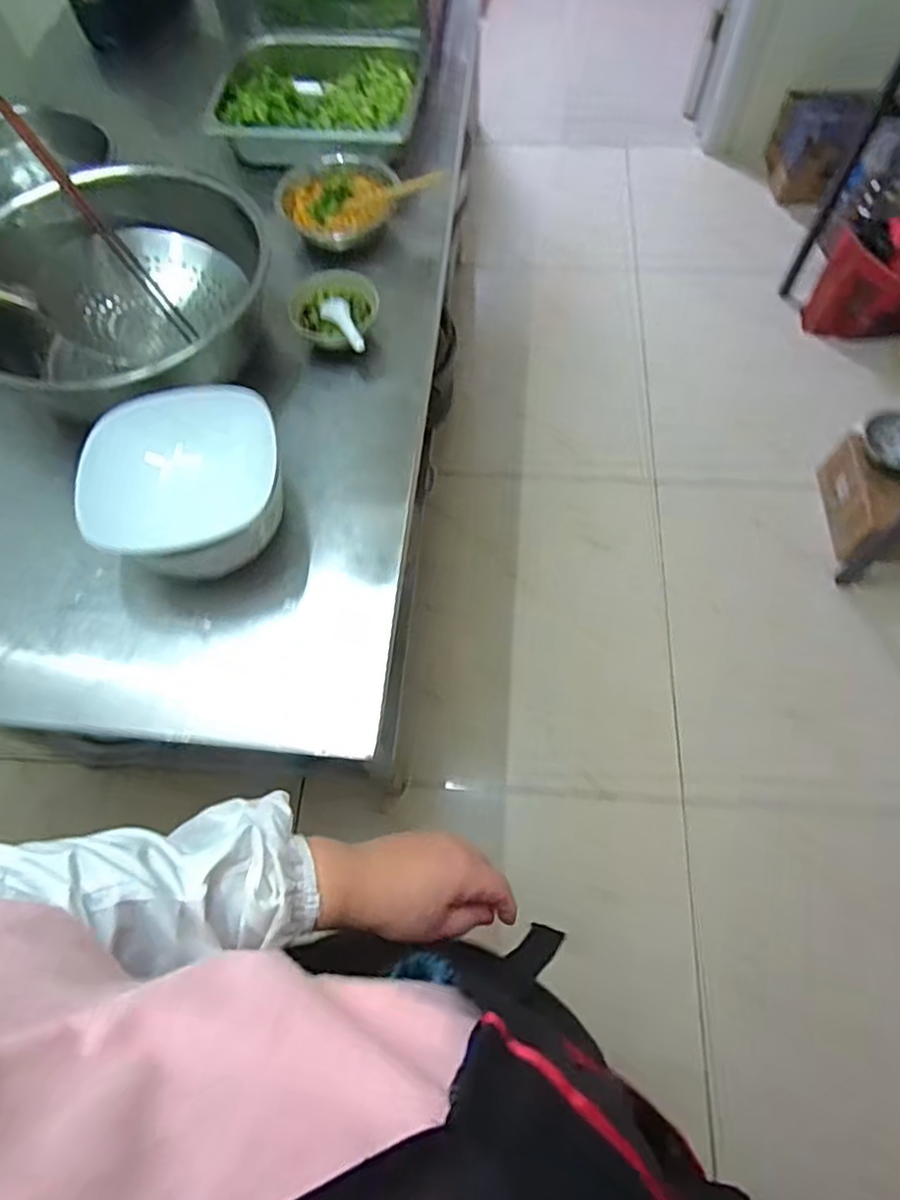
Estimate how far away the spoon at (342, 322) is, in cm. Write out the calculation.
Edge pixels: (320, 303), (366, 349)
True size across the line of sight: about 8.1 cm
Size in the image = sqrt((366 - 320)^2 + (349 - 303)^2) = 65 px
Focal length: about 640 px
Distance = focal length * true size / size in the image = 640 * 8.1 / 65 = 79.8 cm
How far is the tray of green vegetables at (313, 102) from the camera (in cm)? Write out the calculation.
Edge pixels: (208, 105), (418, 105)
True size across the line of sight: about 33.8 cm
Size in the image = 418 - 208 = 210 px
Distance = focal length * true size / size in the image = 640 * 33.8 / 210 = 103.0 cm
